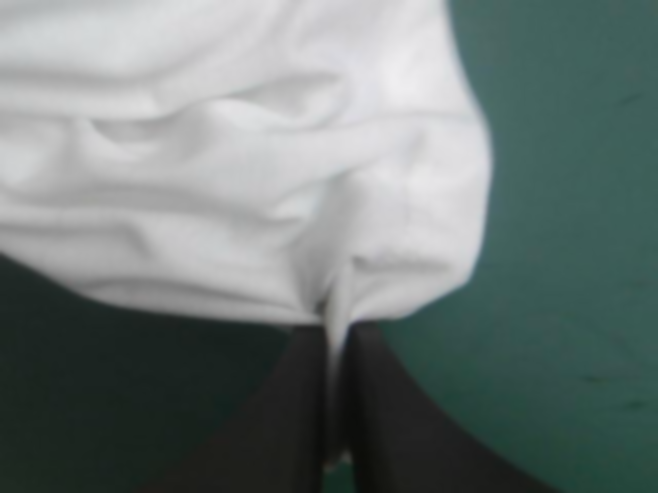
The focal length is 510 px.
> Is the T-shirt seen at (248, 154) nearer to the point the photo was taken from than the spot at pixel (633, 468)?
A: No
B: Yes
B
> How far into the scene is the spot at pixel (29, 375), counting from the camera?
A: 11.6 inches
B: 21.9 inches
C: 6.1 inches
C
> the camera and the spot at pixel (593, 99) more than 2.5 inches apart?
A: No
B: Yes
B
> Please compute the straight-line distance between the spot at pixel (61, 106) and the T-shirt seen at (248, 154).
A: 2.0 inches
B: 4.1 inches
A
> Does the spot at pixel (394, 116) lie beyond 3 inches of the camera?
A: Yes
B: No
A
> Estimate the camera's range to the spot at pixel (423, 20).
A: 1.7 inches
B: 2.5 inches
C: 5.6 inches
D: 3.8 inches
C
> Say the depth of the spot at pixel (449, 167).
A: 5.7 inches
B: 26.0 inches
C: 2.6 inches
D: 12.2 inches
A
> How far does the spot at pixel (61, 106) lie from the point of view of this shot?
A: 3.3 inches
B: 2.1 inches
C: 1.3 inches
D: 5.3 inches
D
